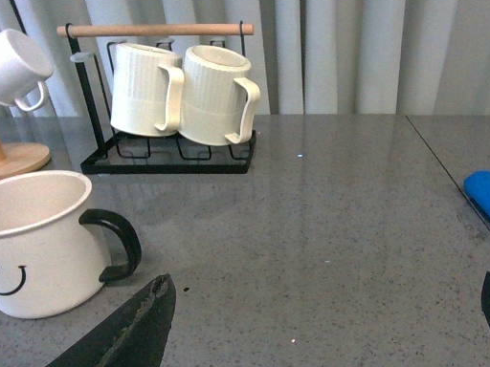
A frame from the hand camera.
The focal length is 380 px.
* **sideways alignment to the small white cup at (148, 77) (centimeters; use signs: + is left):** 16.7
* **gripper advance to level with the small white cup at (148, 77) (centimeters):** 36.7
